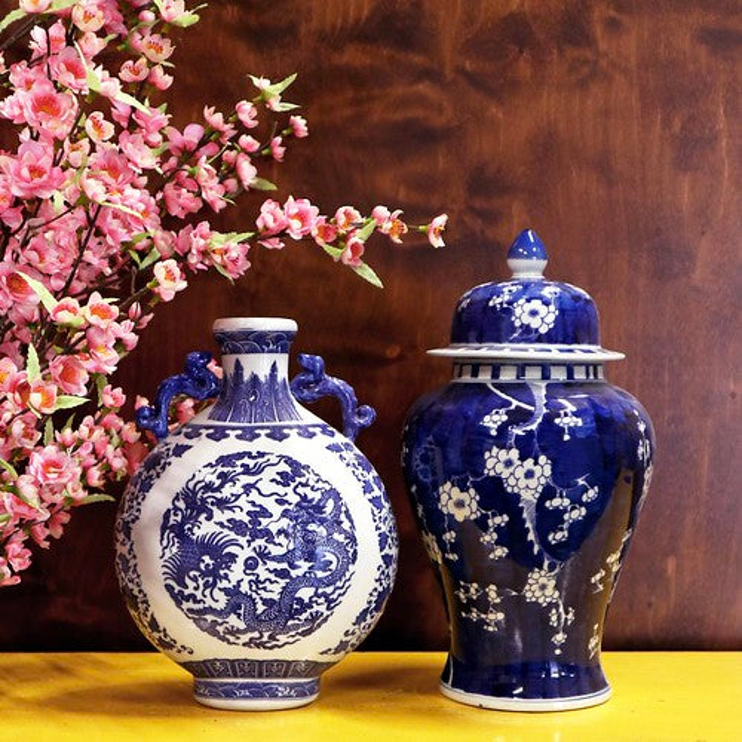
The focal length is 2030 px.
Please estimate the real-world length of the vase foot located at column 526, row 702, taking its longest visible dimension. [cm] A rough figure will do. 12 cm.
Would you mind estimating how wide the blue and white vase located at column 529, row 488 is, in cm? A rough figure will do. 18 cm.
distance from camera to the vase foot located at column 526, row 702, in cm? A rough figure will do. 153 cm.
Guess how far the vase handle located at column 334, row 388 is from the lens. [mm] 1573 mm.
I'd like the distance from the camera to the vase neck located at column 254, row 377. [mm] 1528 mm.
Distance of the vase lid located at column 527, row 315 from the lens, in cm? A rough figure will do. 153 cm.
